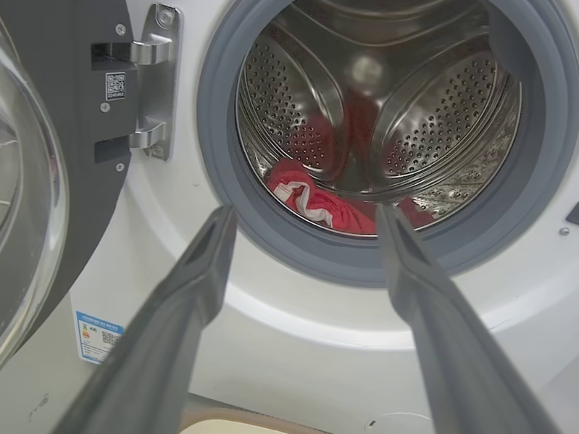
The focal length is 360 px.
Need to know the nearer one: the surface at [199, 47] or the surface at [261, 248]. Reply in plain English.
=> The nearer one is the surface at [199, 47].
Distance from the surface at [325, 322] to the surface at [261, 248]? Reply in plain English.
=> 5.1 inches or so.
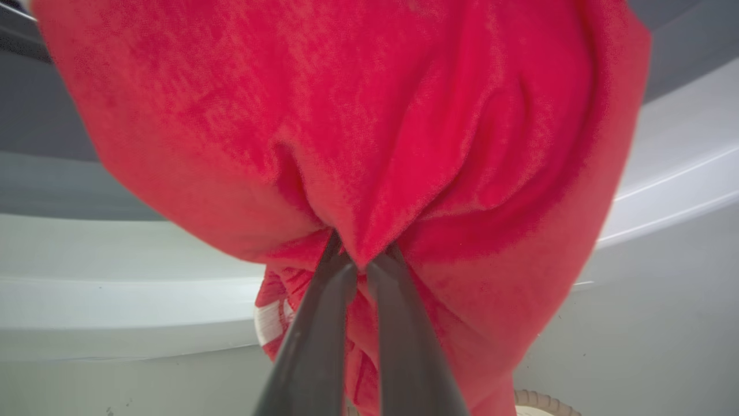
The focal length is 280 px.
Need to know the nearer one: the surface at [657, 366] or the surface at [74, 248]. Reply in plain English.
=> The nearer one is the surface at [74, 248].
Distance from the surface at [74, 248] to the surface at [672, 390]? Reply in plain English.
=> 22.8 inches or so.
